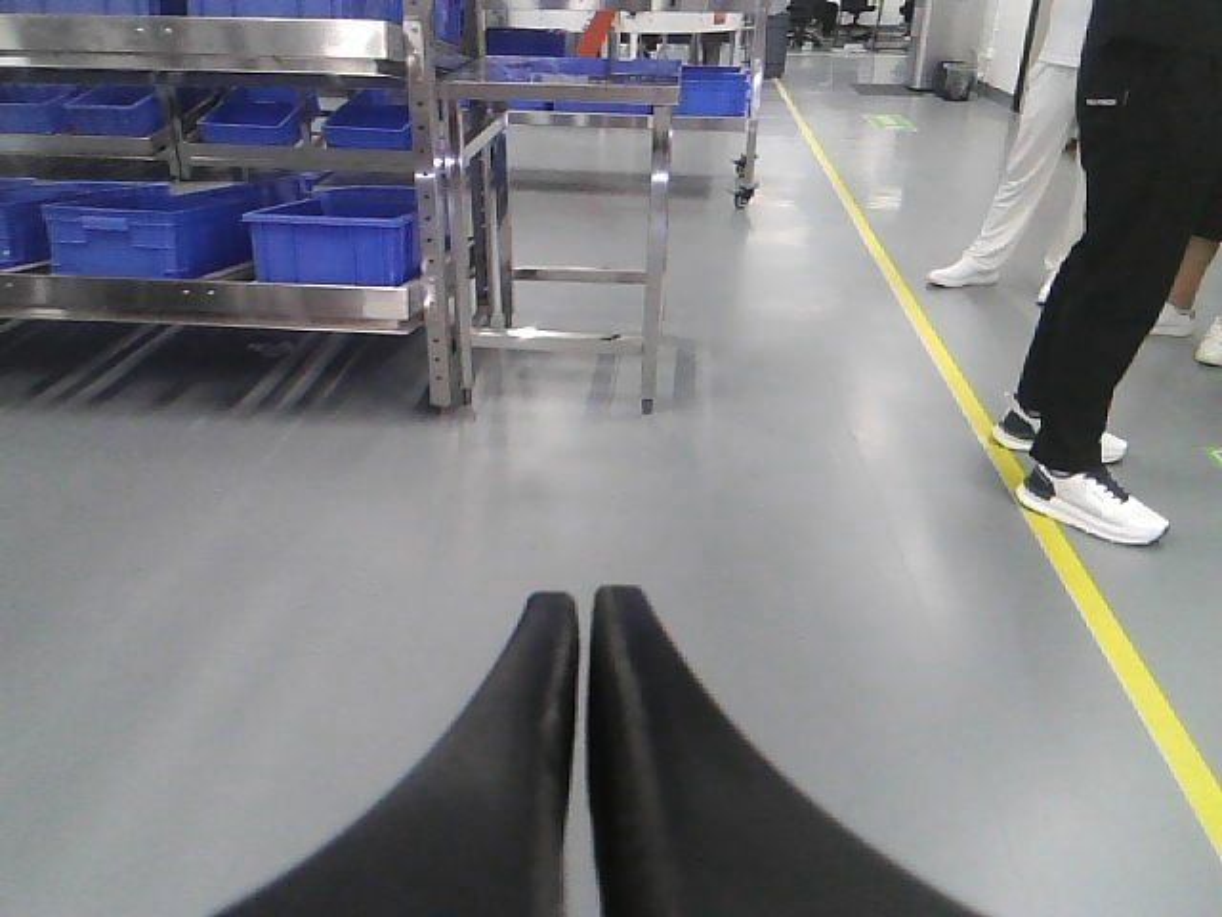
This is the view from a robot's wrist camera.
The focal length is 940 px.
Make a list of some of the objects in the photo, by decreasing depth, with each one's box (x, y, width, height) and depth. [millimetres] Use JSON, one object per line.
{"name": "white sneaker", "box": [926, 256, 73, 32], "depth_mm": 3322}
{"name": "metal table", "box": [439, 57, 241, 358], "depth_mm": 2705}
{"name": "white sneaker", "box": [991, 399, 137, 65], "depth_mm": 2219}
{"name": "blue plastic bin", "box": [44, 185, 214, 94], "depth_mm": 2110}
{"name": "blue plastic bin", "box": [244, 185, 176, 102], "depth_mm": 2046}
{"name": "metal shelf rack", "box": [0, 0, 460, 407], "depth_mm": 1876}
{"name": "white sneaker", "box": [1016, 464, 153, 80], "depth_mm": 1871}

